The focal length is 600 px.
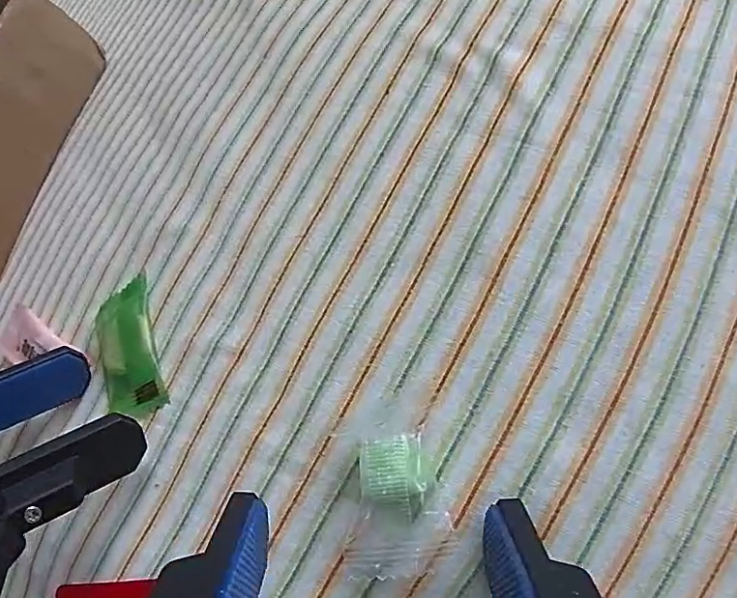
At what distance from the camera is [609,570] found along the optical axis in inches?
4.44

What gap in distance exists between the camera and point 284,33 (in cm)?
20.5

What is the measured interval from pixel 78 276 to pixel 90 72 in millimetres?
103

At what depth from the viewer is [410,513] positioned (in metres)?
0.135

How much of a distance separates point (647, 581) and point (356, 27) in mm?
188

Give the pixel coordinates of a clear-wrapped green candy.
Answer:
[397,486]

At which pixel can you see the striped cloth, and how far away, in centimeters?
[656, 213], 13.4 centimeters

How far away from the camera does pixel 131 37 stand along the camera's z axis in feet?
0.833

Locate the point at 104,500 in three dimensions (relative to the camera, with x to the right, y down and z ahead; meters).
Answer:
(-0.086, 0.064, 0.171)

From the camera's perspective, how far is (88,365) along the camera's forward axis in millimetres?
186

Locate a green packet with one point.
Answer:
(130,352)

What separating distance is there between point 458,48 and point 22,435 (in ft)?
0.673

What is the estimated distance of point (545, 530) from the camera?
0.399 ft

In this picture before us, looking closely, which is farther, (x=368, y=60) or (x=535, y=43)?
(x=368, y=60)

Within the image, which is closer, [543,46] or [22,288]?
[543,46]

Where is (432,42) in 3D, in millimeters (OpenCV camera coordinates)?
(20, -83, 177)

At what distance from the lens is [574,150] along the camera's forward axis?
0.483ft

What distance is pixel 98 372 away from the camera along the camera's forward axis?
0.616ft

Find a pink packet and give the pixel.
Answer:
[27,334]

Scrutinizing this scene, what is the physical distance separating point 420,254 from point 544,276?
3.3cm

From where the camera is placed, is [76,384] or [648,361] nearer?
[648,361]
